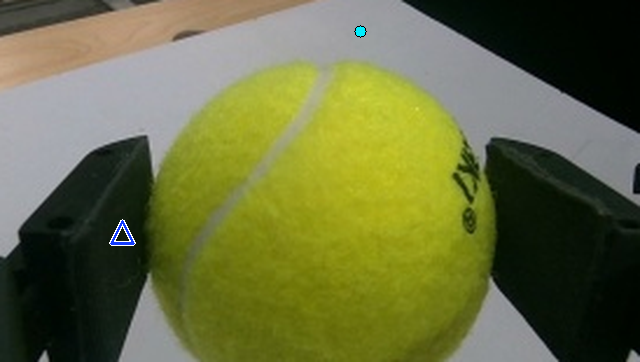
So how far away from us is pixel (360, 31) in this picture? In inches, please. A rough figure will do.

21 inches.

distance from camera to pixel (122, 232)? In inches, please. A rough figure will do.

3 inches.

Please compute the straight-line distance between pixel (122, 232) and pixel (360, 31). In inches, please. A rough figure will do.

19 inches.

